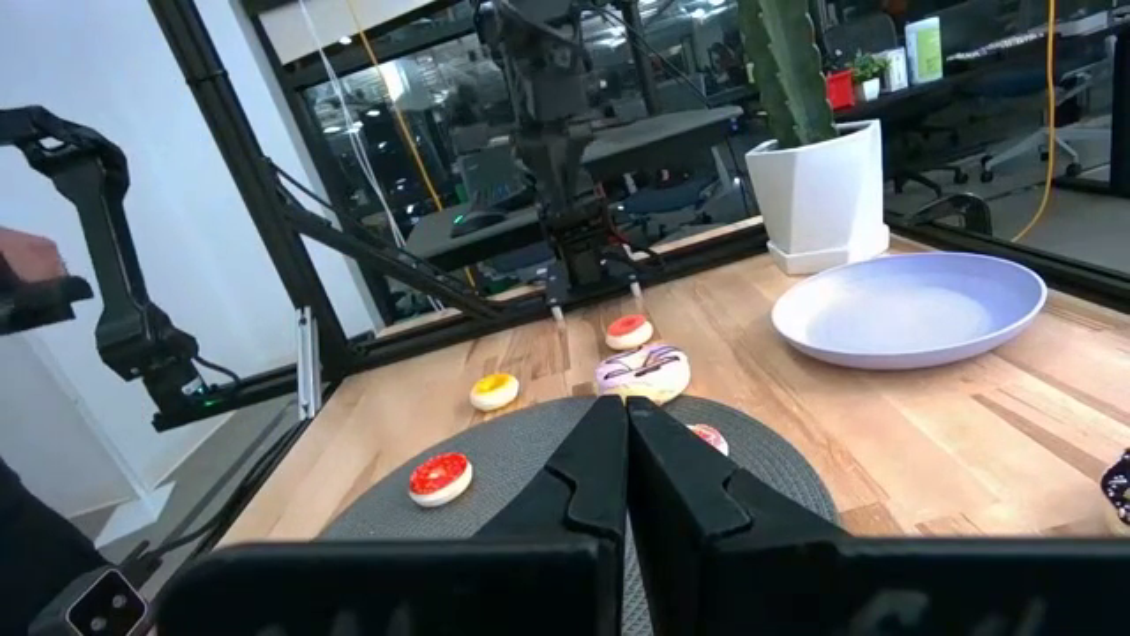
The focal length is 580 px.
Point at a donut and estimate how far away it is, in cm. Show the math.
Position in the image: (442, 476)
Opposite edges: (409, 495), (471, 464)
Span in pixels = sqrt((471 - 409)**2 + (495 - 464)**2) = 69 px
True span ~ 5.0 cm
Distance = focal length * true span / span in pixels = 580 * 5.0 / 69 = 42.0 cm
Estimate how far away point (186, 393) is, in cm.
80.3
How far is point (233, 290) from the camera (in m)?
2.98
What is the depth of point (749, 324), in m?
0.57
